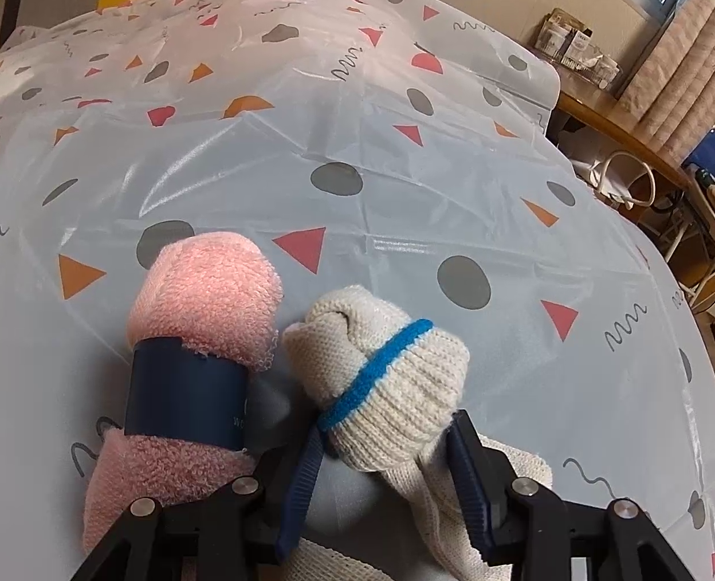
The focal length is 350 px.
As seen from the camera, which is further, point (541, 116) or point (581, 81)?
point (581, 81)

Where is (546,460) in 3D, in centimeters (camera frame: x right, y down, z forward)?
(8.6, 7.6, 12.9)

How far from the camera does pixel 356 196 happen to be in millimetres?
196

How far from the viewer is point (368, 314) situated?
104 mm

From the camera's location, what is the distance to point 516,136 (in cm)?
31.9

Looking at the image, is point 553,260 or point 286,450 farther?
point 553,260

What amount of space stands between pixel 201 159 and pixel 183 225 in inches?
1.91

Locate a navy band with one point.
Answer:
(191,361)

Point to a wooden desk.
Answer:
(672,171)

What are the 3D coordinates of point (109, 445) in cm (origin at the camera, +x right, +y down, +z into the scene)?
(-7.3, 4.2, 7.6)

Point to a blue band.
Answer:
(373,375)

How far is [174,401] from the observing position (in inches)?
3.35

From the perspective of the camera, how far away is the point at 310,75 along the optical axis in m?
0.21

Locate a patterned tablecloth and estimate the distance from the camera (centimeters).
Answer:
(391, 126), 24.2 centimeters

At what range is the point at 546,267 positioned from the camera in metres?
0.20

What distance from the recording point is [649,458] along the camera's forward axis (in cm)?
13.6

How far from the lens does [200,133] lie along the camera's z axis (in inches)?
7.38

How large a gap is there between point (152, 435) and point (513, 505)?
0.306 ft

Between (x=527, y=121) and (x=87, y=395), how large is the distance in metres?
0.48

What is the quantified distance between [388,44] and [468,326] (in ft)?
0.94

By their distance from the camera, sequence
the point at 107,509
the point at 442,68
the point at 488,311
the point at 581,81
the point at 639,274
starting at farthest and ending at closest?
the point at 581,81 > the point at 442,68 > the point at 639,274 > the point at 488,311 > the point at 107,509
